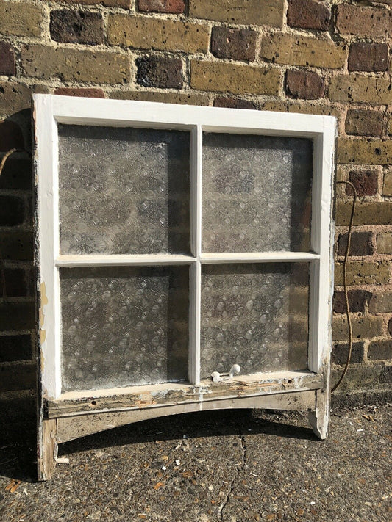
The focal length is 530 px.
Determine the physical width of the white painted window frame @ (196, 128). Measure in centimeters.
The white painted window frame @ (196, 128): about 55.6 centimeters.
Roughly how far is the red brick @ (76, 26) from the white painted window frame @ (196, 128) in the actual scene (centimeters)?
~31.1 centimeters
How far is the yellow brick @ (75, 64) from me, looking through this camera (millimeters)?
I'd estimate 1045 millimeters.
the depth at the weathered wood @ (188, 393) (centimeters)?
Maybe 103.9 centimeters.
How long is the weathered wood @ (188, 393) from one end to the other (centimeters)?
Roughly 54.3 centimeters at its longest.
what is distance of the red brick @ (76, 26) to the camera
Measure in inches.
That's 40.8 inches.
